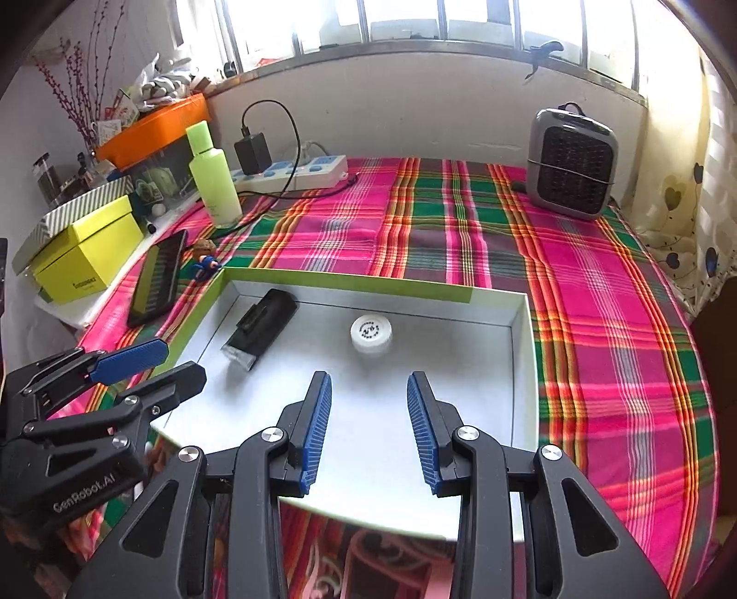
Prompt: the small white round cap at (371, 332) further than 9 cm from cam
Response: Yes

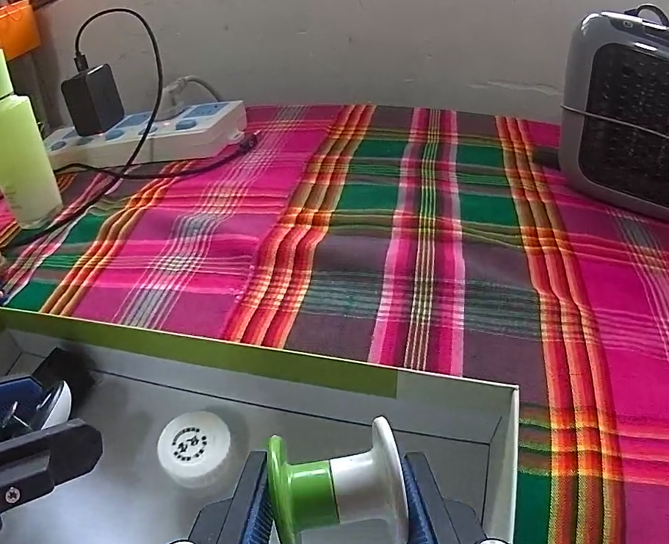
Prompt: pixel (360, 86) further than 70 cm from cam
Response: No

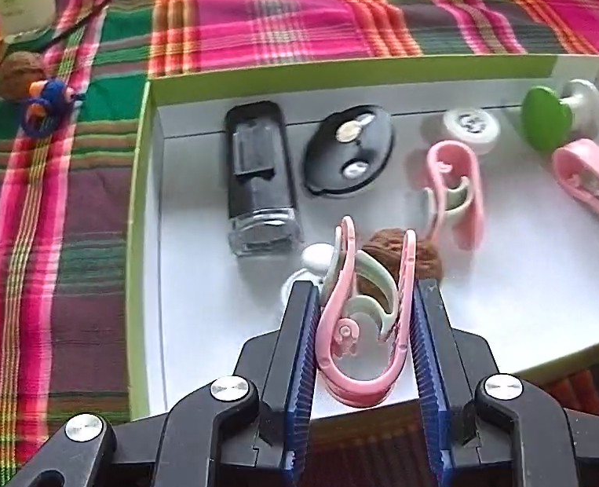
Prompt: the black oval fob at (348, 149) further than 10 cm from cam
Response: Yes

